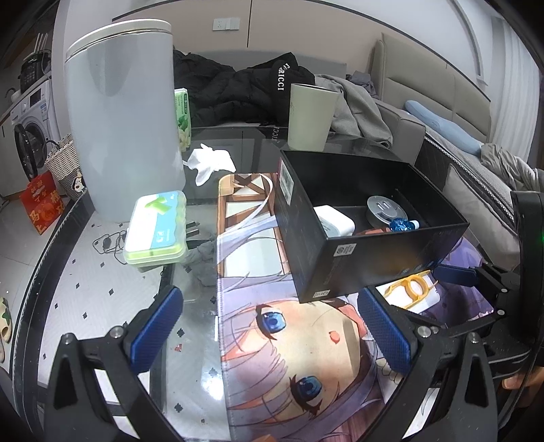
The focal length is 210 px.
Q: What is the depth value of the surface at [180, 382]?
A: Close to 10 cm.
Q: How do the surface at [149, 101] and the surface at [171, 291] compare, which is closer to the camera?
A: The surface at [171, 291] is closest.
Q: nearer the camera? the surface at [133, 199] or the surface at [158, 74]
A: Should be the surface at [158, 74].
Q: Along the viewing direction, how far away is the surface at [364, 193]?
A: Somewhere near 24 cm.
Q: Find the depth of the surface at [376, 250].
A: Approximately 12 cm.
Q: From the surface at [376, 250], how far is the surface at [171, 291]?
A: I'd say 12 cm.
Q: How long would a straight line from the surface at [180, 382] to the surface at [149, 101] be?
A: Roughly 24 cm.
